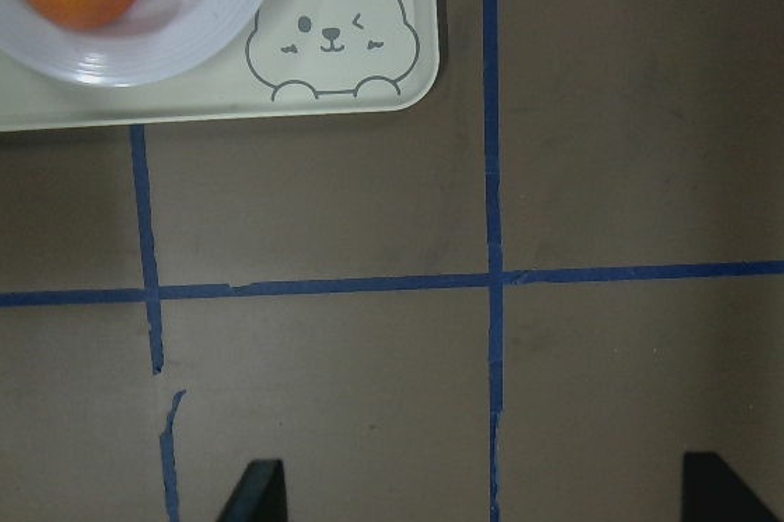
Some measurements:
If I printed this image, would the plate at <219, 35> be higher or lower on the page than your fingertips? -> higher
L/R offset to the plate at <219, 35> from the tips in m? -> 0.152 to the left
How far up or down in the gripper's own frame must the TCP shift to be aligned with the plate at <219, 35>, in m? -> 0.159 up
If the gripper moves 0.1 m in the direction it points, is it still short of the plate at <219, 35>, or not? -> yes
